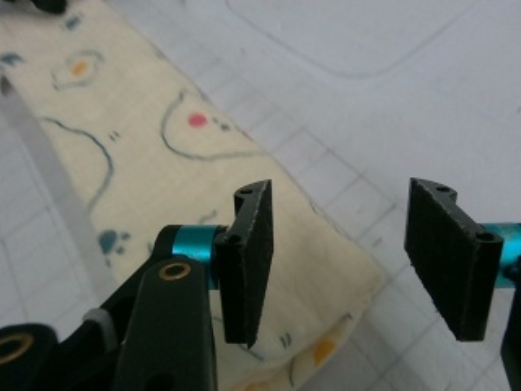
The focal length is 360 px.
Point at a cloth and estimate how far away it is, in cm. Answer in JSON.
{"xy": [158, 158], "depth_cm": 16.2}
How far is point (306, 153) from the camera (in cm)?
16.1
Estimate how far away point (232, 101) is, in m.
0.186
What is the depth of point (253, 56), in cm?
20.2
